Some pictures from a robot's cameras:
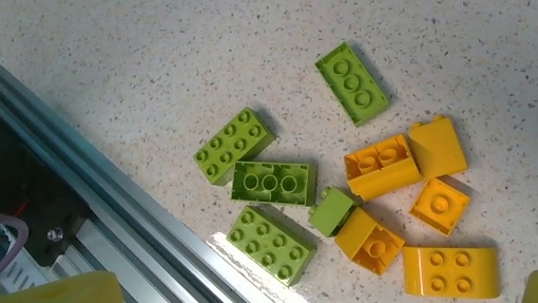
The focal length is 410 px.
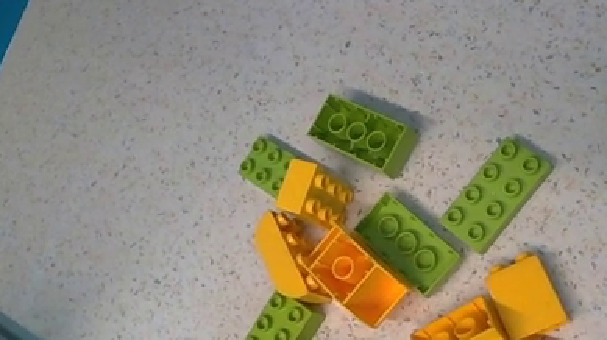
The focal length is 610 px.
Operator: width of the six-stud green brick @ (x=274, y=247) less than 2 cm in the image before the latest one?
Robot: No
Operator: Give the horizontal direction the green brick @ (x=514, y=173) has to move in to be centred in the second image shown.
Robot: left
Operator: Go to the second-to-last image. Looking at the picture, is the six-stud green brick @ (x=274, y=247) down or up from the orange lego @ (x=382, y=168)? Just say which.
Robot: down
